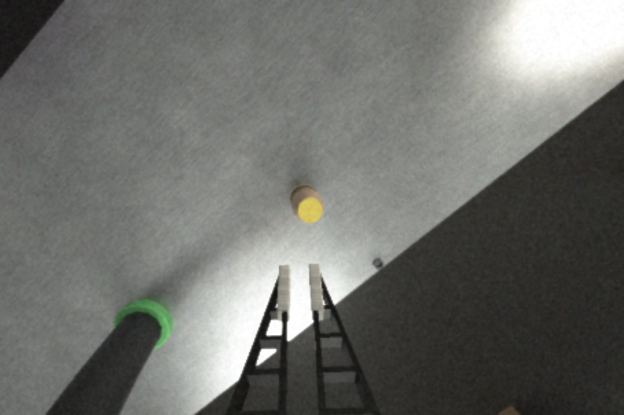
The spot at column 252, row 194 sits 314 mm from the gripper's fingertips.
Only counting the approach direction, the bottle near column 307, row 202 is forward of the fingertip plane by 194 mm.
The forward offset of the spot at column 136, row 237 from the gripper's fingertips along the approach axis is 254 mm.
